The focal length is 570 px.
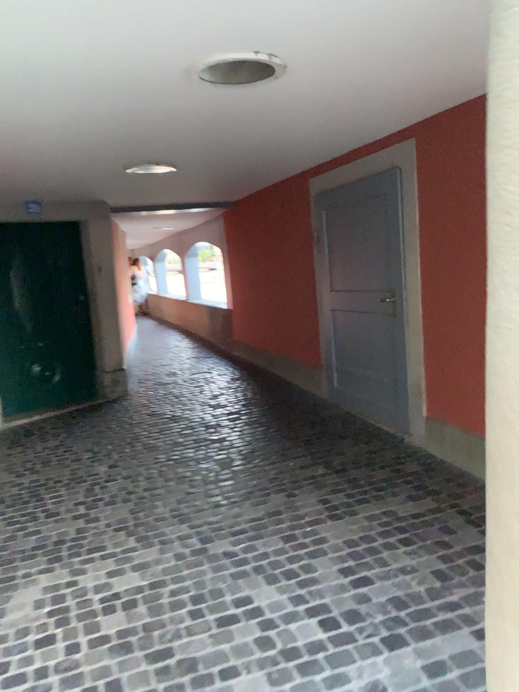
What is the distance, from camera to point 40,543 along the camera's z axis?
119 inches

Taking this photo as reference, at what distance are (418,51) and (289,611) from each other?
230 centimetres

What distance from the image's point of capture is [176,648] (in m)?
2.13

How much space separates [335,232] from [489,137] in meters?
4.08

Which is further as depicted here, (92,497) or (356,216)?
(356,216)

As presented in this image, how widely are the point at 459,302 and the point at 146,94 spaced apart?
2095 millimetres

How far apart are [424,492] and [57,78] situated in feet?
9.01

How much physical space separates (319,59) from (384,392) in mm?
2708

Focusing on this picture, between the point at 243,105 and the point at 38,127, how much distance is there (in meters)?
1.02

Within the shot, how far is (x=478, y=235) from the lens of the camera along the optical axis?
316 cm

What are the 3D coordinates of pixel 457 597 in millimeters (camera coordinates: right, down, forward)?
(794, 1036, 2297)

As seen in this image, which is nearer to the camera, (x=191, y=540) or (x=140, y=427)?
(x=191, y=540)

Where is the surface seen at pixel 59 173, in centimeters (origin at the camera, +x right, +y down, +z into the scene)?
(-139, -116, 402)

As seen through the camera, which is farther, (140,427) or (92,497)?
(140,427)

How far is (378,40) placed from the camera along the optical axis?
2146mm

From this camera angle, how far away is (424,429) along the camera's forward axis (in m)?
3.99

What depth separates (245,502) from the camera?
130 inches

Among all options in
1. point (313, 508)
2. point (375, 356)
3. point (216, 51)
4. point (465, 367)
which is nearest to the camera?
point (216, 51)

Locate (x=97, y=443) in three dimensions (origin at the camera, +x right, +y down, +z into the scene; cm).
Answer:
(-128, 83, 456)

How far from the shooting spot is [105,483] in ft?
12.3

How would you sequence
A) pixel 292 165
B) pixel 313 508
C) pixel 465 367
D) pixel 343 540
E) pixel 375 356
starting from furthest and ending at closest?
pixel 292 165
pixel 375 356
pixel 465 367
pixel 313 508
pixel 343 540

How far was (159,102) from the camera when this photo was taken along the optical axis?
2.62 m

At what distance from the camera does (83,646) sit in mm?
2193
